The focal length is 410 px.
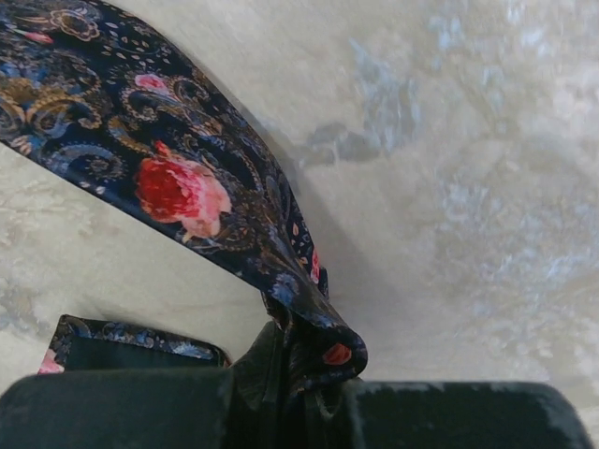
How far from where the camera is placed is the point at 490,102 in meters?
0.113

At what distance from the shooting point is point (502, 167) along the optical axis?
0.120 m

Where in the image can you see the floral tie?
(175,187)

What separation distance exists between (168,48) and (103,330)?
0.353ft

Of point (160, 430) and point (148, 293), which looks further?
point (148, 293)

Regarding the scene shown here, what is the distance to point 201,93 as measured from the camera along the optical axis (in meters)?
0.106

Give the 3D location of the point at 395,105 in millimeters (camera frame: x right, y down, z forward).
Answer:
(27, -34, 115)

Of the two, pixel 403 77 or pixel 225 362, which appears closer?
pixel 403 77

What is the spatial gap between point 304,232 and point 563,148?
7.9 cm

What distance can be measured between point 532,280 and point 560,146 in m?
0.045

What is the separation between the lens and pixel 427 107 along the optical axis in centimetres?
11.5

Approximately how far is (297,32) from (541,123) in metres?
0.072

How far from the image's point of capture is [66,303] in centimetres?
15.9

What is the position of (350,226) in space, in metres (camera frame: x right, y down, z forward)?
(0.017, 0.001, 0.133)

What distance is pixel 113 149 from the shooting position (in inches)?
3.08

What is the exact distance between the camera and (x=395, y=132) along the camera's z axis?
119 millimetres

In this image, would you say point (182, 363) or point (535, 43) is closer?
point (535, 43)

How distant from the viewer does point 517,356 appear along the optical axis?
14.9cm
